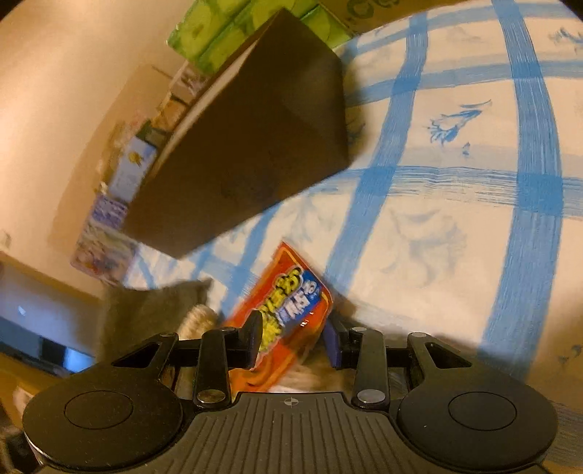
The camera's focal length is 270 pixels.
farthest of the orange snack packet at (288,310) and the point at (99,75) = the point at (99,75)
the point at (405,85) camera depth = 20.1 cm
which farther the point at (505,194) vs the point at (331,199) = the point at (331,199)
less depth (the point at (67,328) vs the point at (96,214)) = the point at (96,214)
